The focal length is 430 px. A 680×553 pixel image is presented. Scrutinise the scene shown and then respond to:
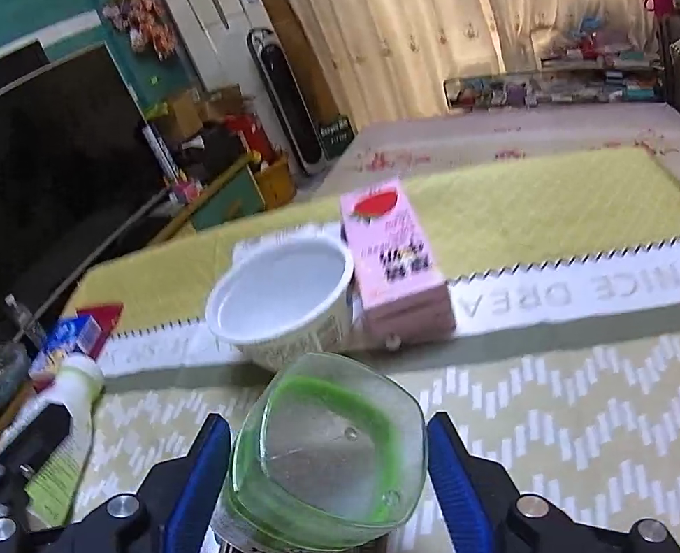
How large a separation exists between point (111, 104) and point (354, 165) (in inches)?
47.27

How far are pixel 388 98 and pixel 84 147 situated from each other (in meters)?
1.85

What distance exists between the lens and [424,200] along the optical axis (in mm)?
340

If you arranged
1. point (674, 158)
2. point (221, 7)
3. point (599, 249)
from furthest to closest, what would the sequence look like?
point (221, 7), point (674, 158), point (599, 249)

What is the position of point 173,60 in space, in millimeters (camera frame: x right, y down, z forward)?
(-979, -1326, 2223)

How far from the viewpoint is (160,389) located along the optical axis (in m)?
0.29

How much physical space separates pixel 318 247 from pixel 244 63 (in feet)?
7.77

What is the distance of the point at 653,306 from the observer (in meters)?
0.20

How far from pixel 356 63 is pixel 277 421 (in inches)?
110.69

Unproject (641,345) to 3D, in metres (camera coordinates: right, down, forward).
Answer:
(0.163, 0.032, 0.188)

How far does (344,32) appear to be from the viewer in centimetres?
242.1

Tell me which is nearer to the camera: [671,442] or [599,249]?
[671,442]

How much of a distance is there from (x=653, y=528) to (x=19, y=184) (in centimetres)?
185.7

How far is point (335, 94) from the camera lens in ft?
8.85

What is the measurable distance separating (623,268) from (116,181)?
1.95 m

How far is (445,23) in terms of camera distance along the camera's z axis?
89.22 inches

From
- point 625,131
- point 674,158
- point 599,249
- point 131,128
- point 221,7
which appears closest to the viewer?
point 599,249

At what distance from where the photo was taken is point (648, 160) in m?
0.29

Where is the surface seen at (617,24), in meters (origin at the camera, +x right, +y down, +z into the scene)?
(1.617, -1.522, 1.801)

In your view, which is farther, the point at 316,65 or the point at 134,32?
the point at 316,65

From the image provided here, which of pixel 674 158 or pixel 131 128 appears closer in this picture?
pixel 674 158

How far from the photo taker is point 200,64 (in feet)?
7.28

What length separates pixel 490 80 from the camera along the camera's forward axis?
7.227 ft
